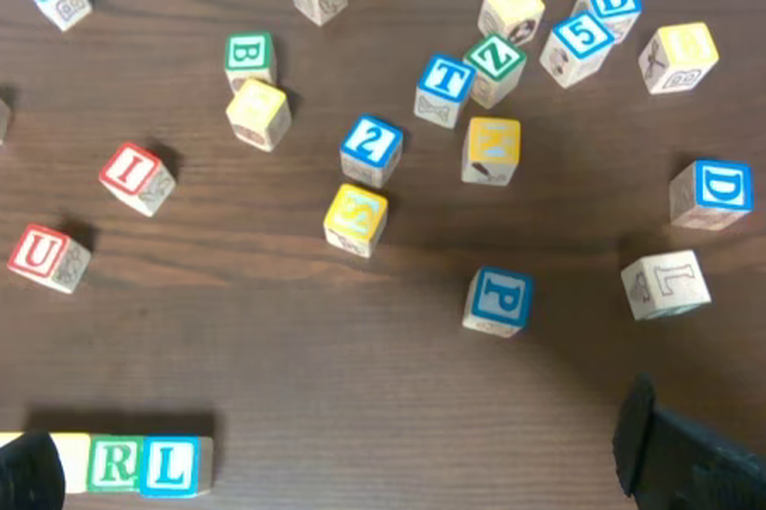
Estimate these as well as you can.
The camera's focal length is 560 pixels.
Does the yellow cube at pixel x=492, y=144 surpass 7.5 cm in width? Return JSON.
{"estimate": false}

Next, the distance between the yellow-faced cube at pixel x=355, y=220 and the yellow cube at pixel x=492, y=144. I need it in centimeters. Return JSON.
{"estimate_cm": 9.6}

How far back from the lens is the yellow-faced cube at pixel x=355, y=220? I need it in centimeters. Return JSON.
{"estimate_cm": 32.7}

